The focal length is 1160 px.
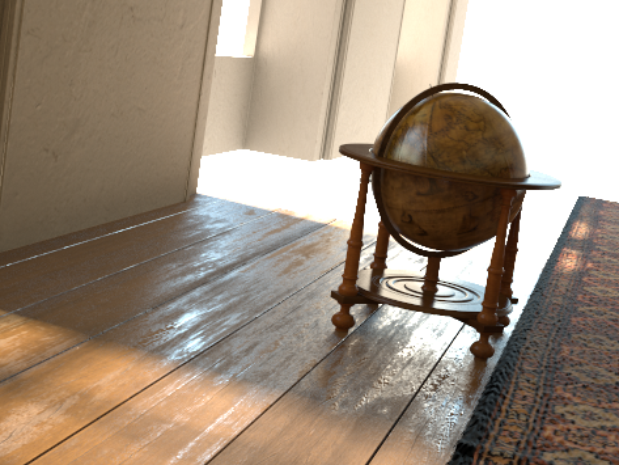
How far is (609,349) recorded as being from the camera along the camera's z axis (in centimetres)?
682

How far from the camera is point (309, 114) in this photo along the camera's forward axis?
1403 cm

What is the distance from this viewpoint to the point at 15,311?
594 cm

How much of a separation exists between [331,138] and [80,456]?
34.2ft

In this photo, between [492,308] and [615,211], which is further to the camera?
[615,211]

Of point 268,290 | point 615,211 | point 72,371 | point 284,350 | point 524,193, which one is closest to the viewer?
point 72,371

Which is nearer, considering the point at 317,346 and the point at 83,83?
the point at 317,346

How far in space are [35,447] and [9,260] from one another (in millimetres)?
2887

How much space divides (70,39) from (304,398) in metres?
3.31

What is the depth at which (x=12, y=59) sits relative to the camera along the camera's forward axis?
6.80m

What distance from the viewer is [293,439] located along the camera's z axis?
470 cm

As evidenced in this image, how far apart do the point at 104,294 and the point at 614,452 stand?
2933mm

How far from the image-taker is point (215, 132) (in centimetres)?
1326

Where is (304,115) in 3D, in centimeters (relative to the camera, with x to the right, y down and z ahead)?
(-6, -142, 1405)

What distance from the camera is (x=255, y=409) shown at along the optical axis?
4.99m

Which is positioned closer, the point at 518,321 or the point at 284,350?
the point at 284,350

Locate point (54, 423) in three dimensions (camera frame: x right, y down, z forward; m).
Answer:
(-0.97, 0.72, 4.51)

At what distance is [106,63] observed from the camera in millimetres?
7991

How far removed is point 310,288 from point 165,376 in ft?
7.26

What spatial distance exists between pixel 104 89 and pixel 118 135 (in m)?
0.47

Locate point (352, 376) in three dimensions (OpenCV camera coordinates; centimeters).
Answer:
(21, 69, 565)

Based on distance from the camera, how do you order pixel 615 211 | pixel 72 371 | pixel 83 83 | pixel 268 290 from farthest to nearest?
pixel 615 211 > pixel 83 83 > pixel 268 290 > pixel 72 371

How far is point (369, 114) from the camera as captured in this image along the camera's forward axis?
16.2 meters
